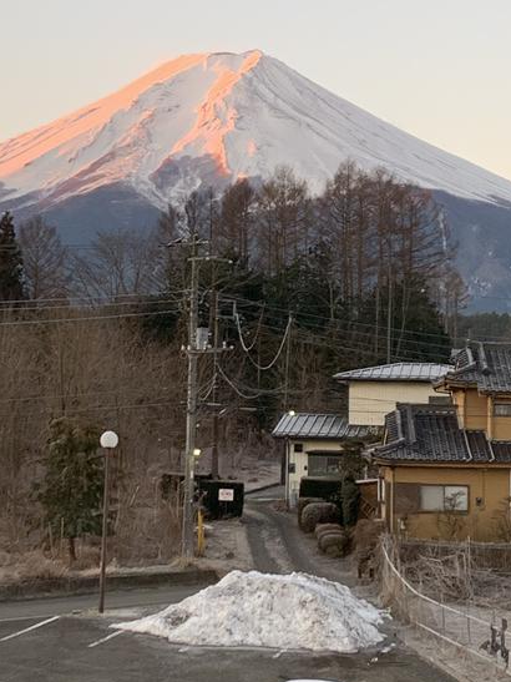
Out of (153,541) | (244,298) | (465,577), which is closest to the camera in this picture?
(465,577)

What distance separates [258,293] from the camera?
78.2 metres

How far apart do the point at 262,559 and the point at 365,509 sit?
27.1ft

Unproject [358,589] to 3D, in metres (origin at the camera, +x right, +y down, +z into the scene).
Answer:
(2.79, 6.73, 35.82)

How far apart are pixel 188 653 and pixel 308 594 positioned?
125 inches

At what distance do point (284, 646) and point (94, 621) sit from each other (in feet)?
17.1

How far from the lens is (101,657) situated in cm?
2563

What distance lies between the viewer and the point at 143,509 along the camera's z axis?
47.4 m

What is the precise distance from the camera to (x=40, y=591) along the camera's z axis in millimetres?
33569

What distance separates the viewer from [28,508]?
48.3 m

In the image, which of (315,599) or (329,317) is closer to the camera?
(315,599)

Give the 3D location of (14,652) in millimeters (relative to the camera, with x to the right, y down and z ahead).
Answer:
(-4830, 6206, 26161)

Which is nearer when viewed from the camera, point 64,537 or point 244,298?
point 64,537

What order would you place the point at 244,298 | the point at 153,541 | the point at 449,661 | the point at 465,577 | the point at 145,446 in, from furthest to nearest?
the point at 244,298 > the point at 145,446 > the point at 153,541 > the point at 465,577 > the point at 449,661

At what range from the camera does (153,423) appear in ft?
215

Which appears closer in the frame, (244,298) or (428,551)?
(428,551)

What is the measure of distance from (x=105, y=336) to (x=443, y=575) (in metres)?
34.4

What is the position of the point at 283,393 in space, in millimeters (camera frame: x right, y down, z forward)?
(1496, 2792, 69546)

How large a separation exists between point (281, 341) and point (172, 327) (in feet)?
22.7

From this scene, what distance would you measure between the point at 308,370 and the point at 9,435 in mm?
25467

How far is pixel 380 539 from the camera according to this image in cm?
3772

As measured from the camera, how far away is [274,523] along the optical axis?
5219 cm

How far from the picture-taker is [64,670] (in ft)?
80.3
